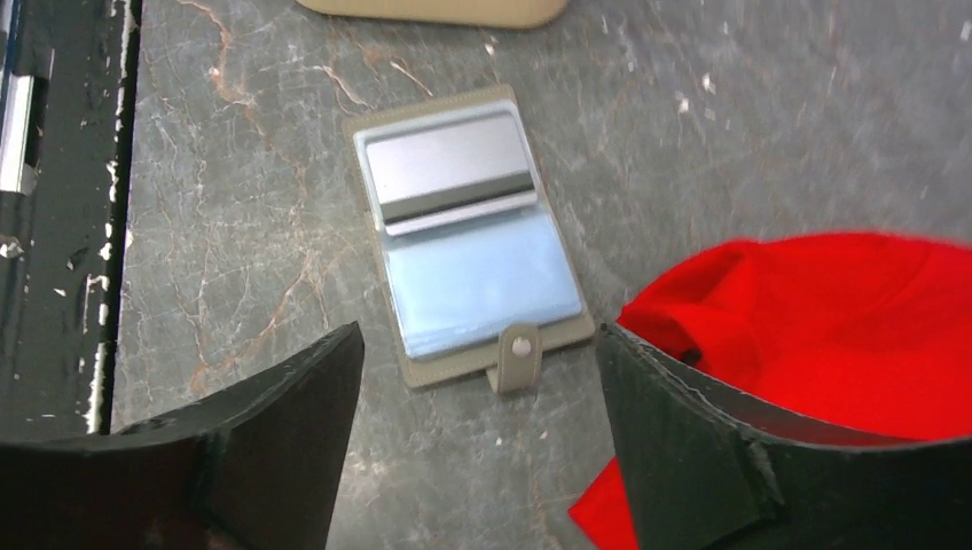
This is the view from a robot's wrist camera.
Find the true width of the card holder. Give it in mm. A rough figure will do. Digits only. 99
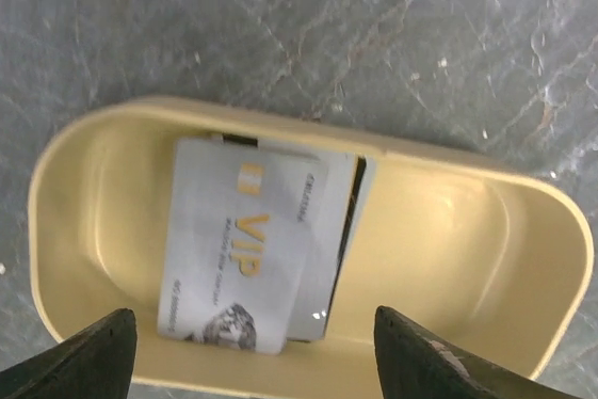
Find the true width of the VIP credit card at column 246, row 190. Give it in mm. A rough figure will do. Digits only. 55
